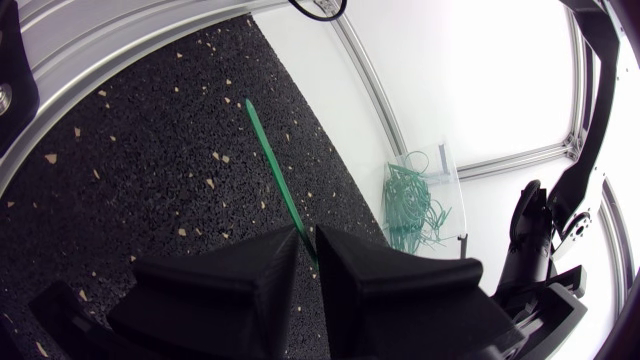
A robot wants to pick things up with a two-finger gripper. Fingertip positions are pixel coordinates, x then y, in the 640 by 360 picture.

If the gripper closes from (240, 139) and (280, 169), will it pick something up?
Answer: Yes

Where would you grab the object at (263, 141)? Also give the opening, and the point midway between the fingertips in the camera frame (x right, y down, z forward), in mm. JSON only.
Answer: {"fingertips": [[245, 146], [276, 157]], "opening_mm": 34, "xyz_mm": [-39, -13, 180]}

